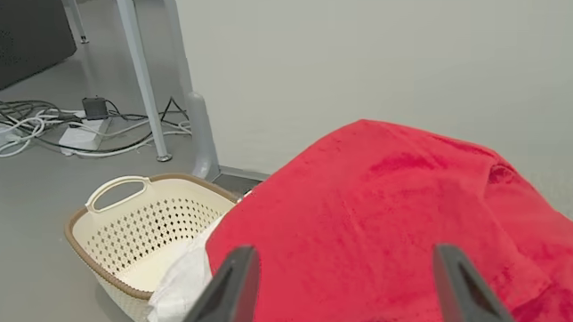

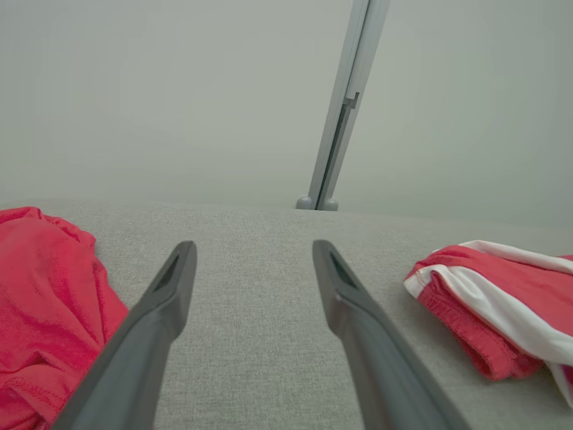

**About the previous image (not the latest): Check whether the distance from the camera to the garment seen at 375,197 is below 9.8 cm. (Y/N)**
N

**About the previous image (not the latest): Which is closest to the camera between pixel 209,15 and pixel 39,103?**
pixel 209,15

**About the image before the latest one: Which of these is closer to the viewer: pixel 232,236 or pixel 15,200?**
pixel 232,236

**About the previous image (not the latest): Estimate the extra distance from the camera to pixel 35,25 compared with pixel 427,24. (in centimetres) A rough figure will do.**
98

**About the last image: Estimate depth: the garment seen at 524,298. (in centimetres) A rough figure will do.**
22

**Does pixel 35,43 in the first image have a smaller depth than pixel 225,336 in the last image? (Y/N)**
N

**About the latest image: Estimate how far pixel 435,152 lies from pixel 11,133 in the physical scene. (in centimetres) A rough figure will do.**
98

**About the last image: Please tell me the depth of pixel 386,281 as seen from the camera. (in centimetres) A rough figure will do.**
30

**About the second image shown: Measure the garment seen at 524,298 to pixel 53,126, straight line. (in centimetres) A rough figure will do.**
80

